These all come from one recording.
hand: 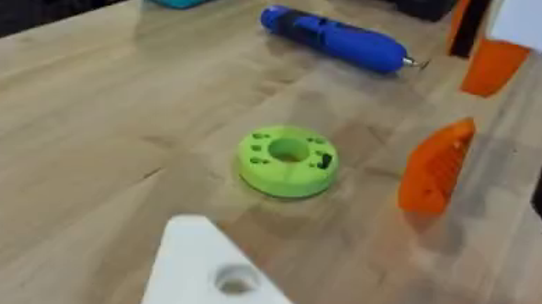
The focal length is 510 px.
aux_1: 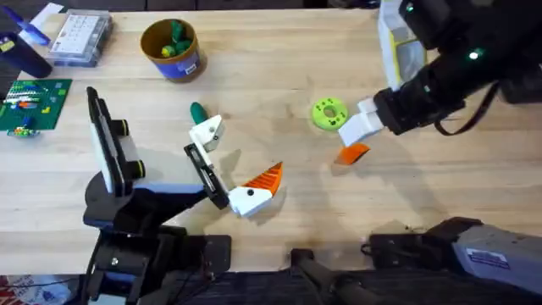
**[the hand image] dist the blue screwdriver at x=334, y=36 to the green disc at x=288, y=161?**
0.241 m

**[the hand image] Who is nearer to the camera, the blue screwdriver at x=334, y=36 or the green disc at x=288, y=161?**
the green disc

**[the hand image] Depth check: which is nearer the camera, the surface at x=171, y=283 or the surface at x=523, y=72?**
the surface at x=171, y=283

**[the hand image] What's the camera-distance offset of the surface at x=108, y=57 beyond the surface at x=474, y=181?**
0.142 m

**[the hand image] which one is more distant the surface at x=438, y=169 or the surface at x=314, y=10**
the surface at x=314, y=10

